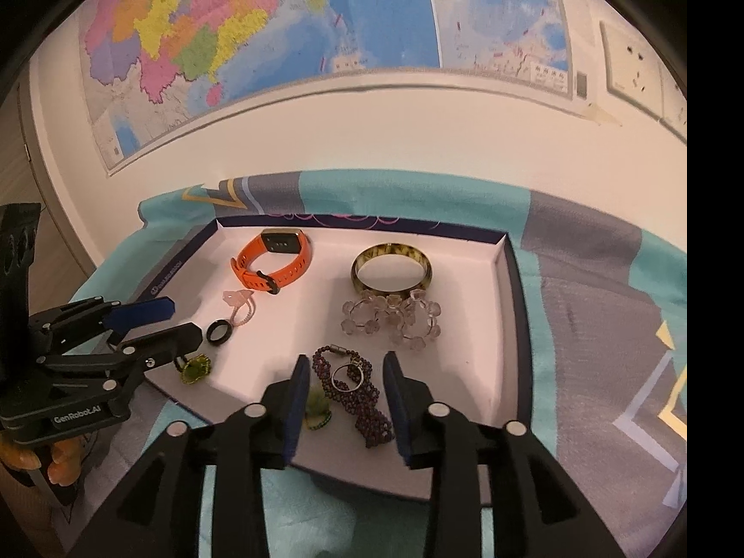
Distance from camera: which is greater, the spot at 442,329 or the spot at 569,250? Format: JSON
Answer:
{"result": "spot at 569,250"}
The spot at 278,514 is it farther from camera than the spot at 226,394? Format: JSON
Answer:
{"result": false}
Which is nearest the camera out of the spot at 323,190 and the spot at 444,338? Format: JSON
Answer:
{"result": "spot at 444,338"}
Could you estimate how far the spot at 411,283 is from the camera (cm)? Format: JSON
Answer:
{"result_cm": 19.2}
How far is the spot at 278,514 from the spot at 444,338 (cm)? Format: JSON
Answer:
{"result_cm": 14.2}
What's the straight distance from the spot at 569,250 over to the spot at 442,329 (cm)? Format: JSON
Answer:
{"result_cm": 19.7}
